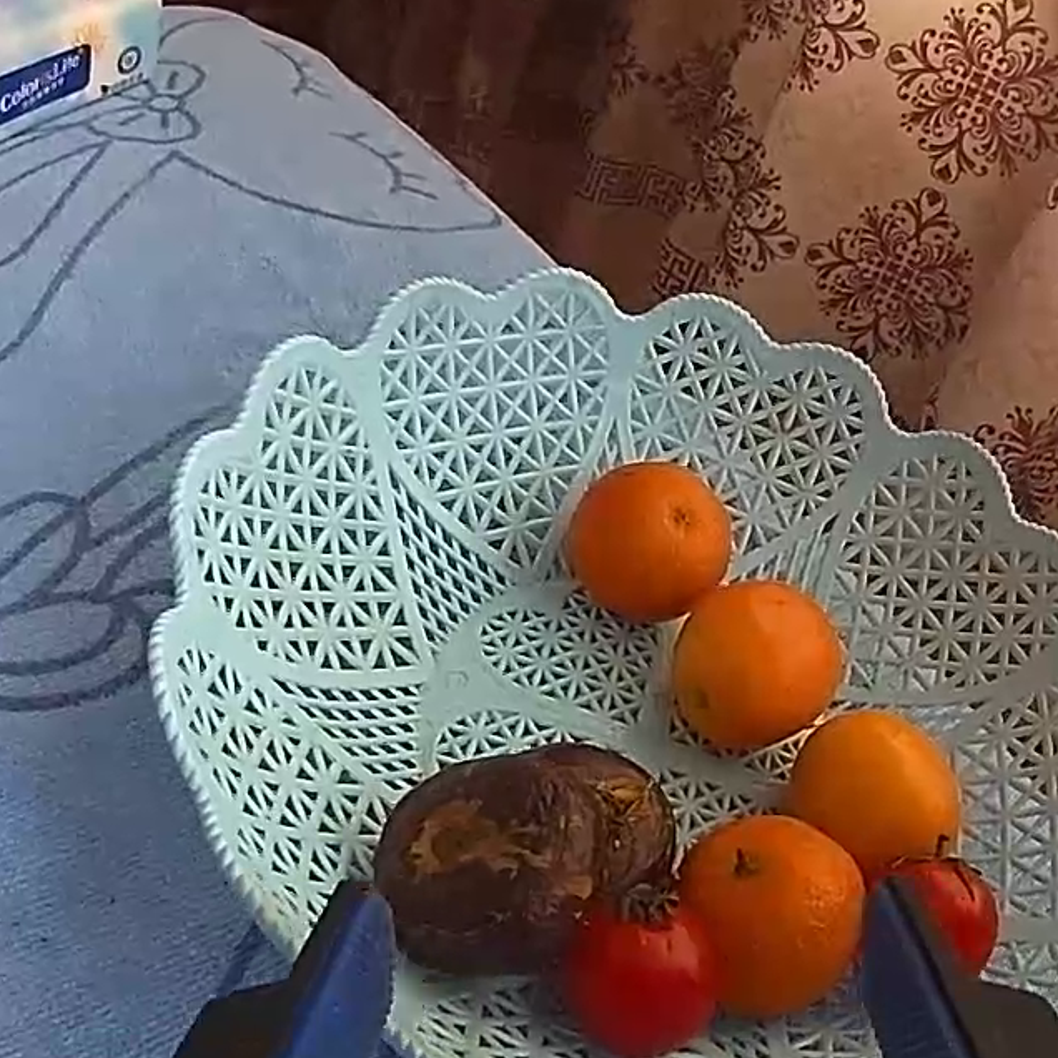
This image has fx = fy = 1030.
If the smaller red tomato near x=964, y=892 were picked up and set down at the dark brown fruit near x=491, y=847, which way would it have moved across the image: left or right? left
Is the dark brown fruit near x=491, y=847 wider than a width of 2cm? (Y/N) Y
